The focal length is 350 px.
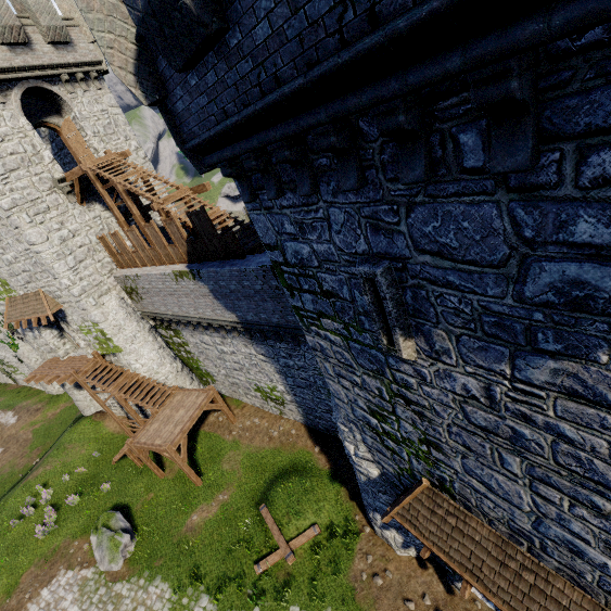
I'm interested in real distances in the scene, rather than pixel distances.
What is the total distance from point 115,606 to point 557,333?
1982cm

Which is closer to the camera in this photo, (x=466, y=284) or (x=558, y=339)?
(x=558, y=339)

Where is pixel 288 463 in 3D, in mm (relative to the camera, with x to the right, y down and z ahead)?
(-887, 8061, 17222)

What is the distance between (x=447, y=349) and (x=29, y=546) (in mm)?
25409

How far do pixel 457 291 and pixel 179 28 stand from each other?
4648 millimetres

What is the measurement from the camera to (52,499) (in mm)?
20758

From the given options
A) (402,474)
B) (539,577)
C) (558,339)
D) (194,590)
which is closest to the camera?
(558,339)

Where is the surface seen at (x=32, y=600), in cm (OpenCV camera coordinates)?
(-1320, 1426, 1598)

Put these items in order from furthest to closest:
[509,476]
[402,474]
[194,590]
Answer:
[194,590]
[402,474]
[509,476]

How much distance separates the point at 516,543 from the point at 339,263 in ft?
21.9

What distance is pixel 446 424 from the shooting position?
20.8 ft

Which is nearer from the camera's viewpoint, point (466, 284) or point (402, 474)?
point (466, 284)

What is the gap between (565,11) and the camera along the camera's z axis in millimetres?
2108

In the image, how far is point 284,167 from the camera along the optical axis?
5739 millimetres

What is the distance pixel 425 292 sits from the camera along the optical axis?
4852 mm

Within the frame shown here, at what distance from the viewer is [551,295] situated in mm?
3517

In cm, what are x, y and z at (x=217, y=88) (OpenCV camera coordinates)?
(-125, -306, 506)

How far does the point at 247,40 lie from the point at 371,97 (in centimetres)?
181

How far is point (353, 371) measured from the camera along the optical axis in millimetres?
8147

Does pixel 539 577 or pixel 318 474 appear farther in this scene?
pixel 318 474

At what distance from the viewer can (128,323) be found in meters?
20.4

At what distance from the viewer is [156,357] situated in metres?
21.3

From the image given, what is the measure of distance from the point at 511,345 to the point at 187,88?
6094 mm
